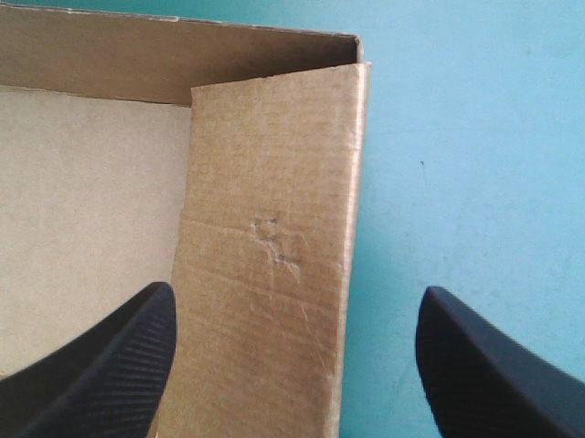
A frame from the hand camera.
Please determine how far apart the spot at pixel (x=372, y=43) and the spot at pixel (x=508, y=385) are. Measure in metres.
0.232 m.
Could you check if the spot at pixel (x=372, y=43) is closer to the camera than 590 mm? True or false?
True.
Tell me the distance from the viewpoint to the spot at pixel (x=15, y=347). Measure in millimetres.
277 mm.
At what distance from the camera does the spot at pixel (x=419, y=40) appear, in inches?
10.6 in.
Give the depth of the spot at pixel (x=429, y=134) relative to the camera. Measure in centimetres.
26.4 cm.
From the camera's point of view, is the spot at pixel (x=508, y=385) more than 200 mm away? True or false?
False.
